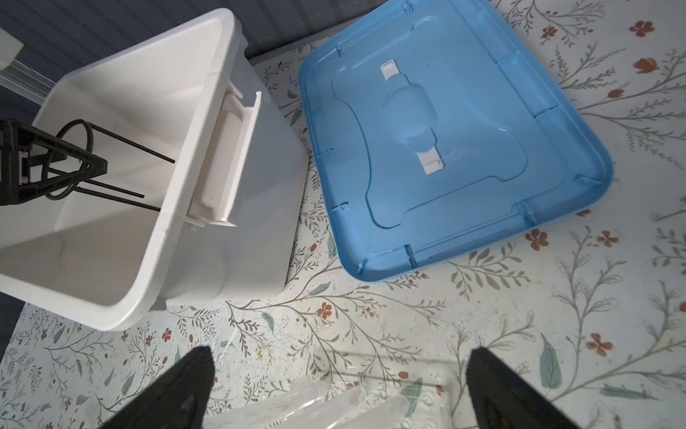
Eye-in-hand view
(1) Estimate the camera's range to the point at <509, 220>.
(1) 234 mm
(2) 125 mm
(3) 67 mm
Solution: 1
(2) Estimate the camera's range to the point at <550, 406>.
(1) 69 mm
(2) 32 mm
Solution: 1
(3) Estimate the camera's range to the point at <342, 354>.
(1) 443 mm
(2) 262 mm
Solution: 2
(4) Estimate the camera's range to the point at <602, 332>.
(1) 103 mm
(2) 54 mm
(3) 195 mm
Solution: 3
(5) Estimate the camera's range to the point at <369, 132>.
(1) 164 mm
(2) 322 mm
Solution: 2
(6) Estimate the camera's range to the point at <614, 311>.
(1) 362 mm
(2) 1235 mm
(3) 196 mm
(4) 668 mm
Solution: 3
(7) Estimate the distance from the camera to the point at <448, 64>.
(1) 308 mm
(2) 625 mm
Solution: 1
